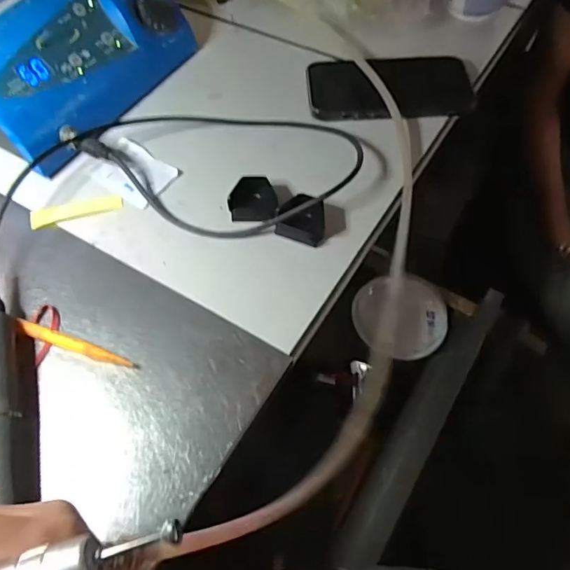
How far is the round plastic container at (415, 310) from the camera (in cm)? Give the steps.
Edges: (351, 317), (448, 317)
Real span ≈ 8.8 cm
Apparent span = 448 − 351 = 97 px
Focal length ≈ 490 px
Distance = focal length × real span ÷ apparent span = 490 × 8.8 ÷ 97 = 44.5 cm
